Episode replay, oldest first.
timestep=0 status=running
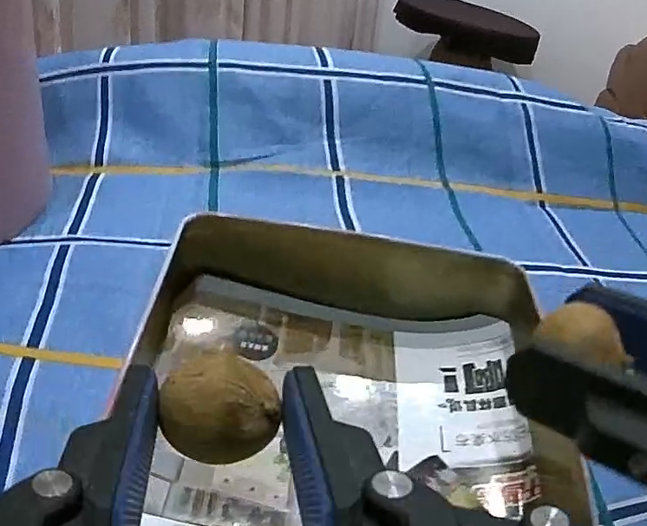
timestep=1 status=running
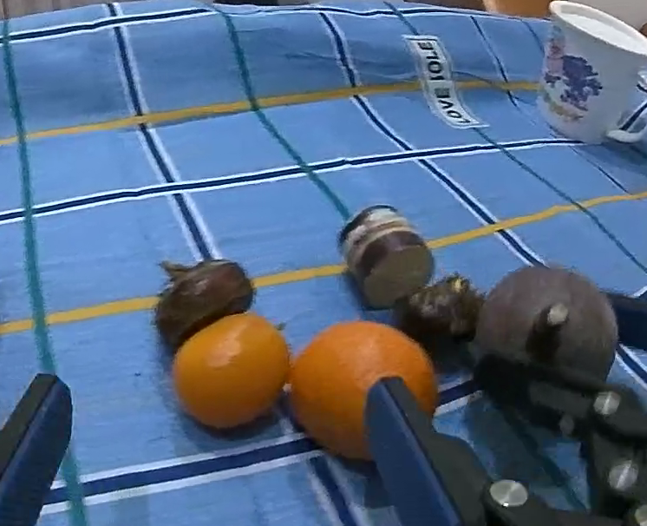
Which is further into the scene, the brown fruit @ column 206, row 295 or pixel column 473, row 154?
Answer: pixel column 473, row 154
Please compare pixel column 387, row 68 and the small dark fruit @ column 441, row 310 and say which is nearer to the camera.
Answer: the small dark fruit @ column 441, row 310
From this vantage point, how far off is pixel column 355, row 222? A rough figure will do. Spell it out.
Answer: twenty-three centimetres
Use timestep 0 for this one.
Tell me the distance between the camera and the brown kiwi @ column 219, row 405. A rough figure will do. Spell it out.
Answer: eleven centimetres
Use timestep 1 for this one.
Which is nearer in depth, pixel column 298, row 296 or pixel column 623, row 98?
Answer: pixel column 298, row 296
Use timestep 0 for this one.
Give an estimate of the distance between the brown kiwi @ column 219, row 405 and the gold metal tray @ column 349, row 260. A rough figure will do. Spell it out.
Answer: thirteen centimetres
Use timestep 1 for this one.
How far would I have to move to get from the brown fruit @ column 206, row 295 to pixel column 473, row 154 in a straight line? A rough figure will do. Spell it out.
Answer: twenty-four centimetres
